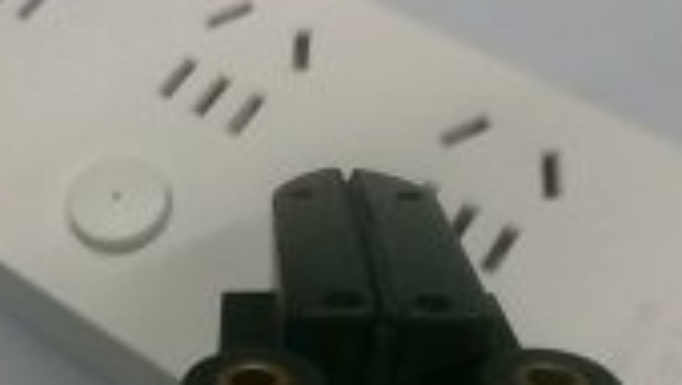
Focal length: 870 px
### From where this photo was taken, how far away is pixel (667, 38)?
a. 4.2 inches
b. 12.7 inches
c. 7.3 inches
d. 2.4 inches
c.

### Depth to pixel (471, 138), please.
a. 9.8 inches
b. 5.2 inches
b.

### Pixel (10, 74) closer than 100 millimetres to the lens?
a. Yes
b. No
b.

